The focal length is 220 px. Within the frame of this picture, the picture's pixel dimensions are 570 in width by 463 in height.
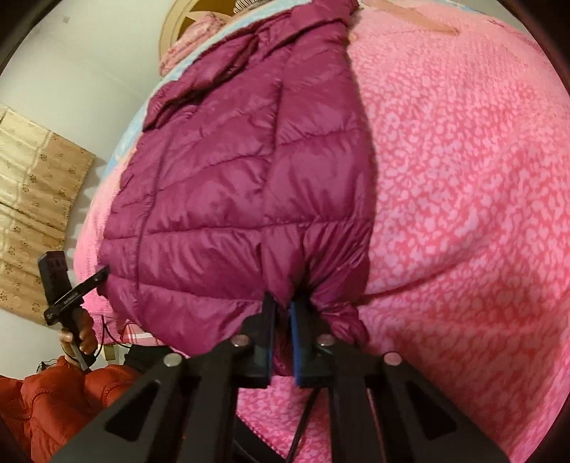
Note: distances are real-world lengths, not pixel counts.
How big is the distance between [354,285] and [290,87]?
15.1 cm

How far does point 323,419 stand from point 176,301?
0.127 metres

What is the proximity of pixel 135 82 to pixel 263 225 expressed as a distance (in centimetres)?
261.3

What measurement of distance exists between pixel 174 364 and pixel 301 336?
49mm

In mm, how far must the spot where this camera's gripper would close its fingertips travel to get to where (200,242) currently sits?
66

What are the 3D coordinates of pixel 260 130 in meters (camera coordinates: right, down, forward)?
(-0.013, -0.079, 0.137)

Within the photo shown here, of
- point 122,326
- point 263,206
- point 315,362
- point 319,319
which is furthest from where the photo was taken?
point 122,326

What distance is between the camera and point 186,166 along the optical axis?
178mm

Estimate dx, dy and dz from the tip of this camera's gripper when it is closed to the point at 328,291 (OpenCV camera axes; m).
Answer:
(0.023, -0.014, -0.026)

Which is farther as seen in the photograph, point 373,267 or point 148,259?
point 148,259

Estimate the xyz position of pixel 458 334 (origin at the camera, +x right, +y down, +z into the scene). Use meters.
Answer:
(0.084, 0.042, 0.071)

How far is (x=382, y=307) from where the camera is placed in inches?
3.98

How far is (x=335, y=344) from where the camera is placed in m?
0.074

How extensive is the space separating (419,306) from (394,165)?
0.075 metres

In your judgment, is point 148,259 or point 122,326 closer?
point 148,259

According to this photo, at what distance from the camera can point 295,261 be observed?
105 millimetres

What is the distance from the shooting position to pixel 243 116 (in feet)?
0.510

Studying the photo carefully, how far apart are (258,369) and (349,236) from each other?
0.071 meters

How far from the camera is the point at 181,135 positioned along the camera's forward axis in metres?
0.211

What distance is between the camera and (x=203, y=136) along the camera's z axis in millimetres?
184

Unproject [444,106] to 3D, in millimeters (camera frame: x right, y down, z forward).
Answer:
(99, -83, 84)

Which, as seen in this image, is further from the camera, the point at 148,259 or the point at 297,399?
the point at 148,259

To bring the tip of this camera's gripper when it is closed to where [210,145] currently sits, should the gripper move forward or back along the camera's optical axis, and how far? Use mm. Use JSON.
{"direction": "forward", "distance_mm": 37}

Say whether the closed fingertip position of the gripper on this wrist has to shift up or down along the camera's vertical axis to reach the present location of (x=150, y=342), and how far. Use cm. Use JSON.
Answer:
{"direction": "down", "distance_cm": 9.5}

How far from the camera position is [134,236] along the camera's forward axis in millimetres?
199

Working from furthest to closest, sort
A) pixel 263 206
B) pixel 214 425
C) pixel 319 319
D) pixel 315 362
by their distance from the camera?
pixel 263 206, pixel 319 319, pixel 315 362, pixel 214 425

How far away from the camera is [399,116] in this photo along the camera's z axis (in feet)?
0.336
